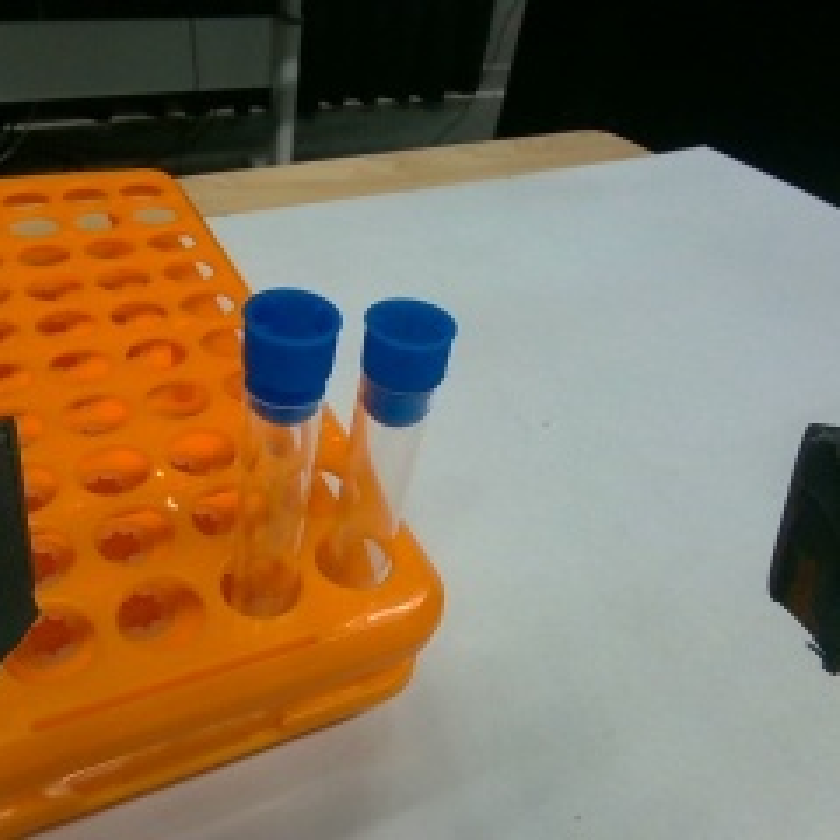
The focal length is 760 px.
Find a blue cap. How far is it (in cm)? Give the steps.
Position in the image: (295, 320)
Opposite edges: (294, 292), (294, 421)
Span in the image = 421 - 292 = 129 px
True span ≈ 2.2 cm
Distance from the camera = focal length × true span / span in the image = 760 × 2.2 / 129 = 13.0 cm
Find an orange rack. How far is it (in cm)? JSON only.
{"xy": [43, 292], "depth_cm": 25.0}
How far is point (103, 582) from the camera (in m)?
0.162
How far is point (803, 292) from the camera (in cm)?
41.0
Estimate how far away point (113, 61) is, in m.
1.573
